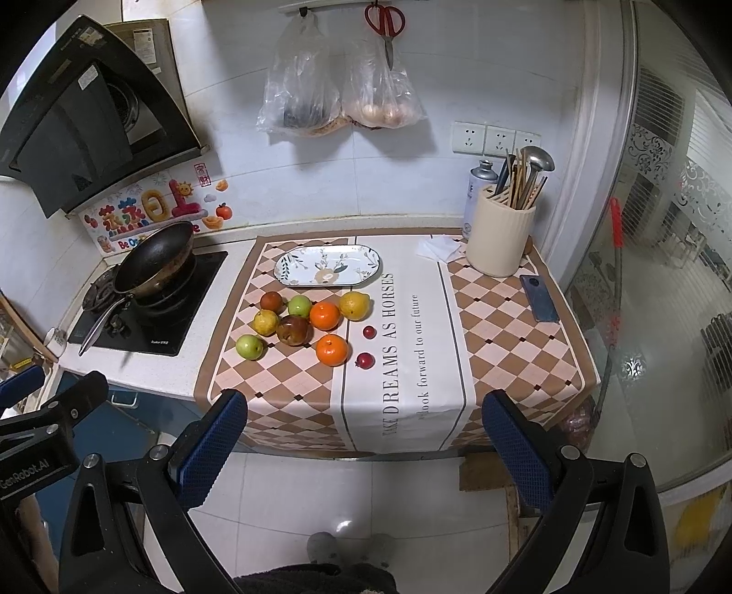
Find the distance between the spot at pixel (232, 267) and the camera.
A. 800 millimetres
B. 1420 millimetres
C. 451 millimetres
A. 800 millimetres
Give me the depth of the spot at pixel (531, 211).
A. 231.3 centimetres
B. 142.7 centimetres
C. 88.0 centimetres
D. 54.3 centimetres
D. 54.3 centimetres
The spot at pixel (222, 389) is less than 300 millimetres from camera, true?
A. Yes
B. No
B. No
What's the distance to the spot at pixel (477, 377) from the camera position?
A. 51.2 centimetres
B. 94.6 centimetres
A. 51.2 centimetres
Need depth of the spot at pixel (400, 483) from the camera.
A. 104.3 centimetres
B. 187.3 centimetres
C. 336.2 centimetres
A. 104.3 centimetres
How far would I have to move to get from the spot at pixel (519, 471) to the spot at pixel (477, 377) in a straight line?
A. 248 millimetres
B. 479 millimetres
B. 479 millimetres
